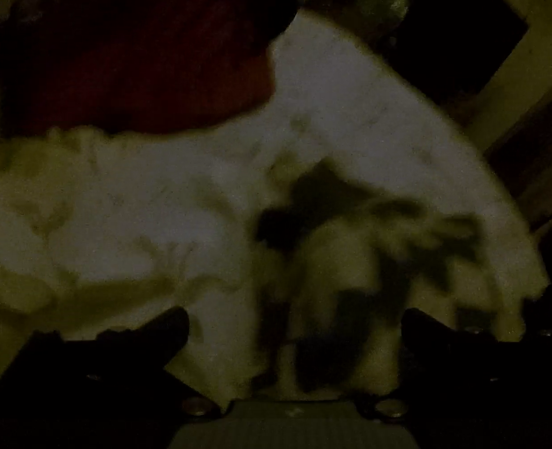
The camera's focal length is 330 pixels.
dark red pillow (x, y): (133,53)
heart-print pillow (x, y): Can't see any heart-print pillow
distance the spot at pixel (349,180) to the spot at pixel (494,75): 198.2cm
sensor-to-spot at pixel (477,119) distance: 176.2cm
